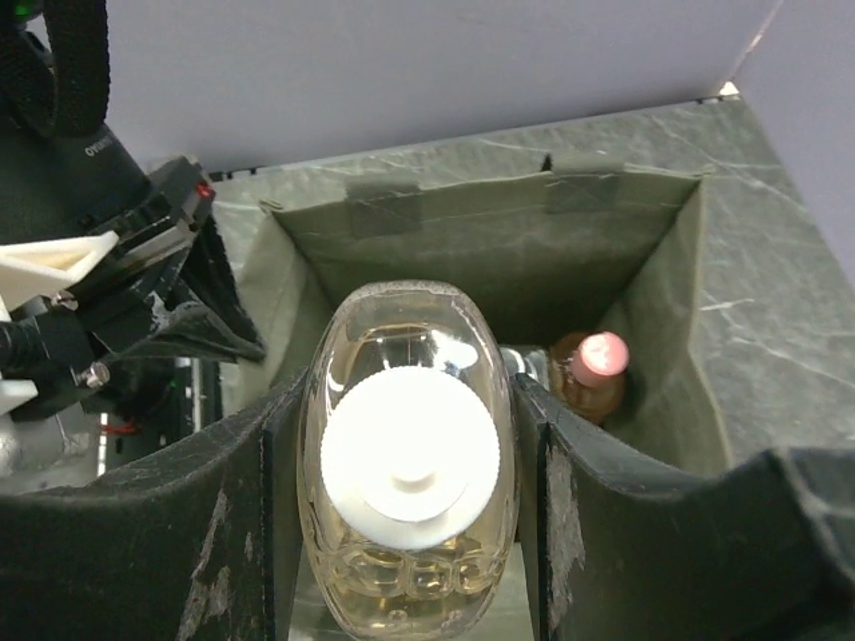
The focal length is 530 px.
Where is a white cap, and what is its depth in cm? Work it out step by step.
Position in the image: (410, 441)
Endpoints: (410, 366), (410, 549)
Span in pixels = 549 − 366 = 183 px
Actual span ≈ 3.4 cm
Depth = focal length × actual span ÷ span in pixels = 530 × 3.4 ÷ 183 = 9.8 cm
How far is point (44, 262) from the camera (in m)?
0.122
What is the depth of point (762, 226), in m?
0.621
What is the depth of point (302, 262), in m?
0.317
